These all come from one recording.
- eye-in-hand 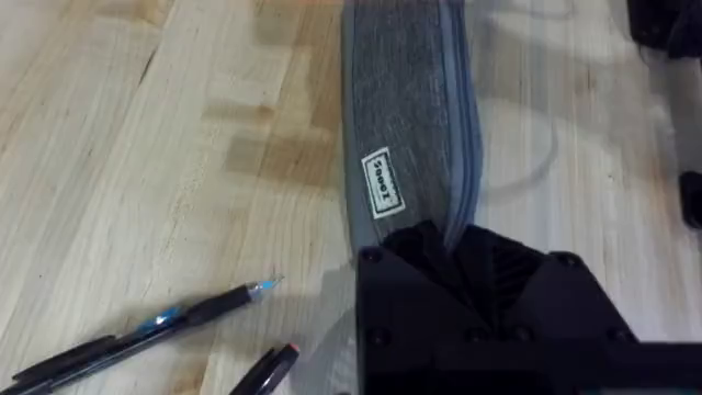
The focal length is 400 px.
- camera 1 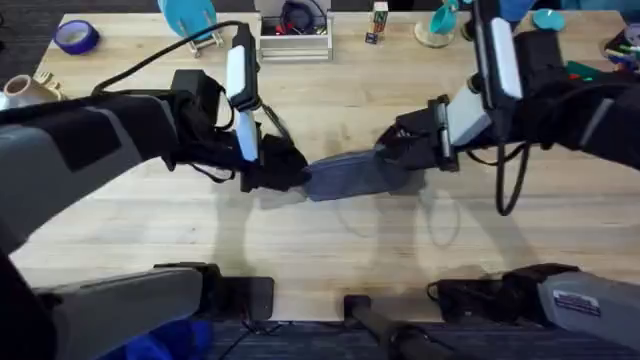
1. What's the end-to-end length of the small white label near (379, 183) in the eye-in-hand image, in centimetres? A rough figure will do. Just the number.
4
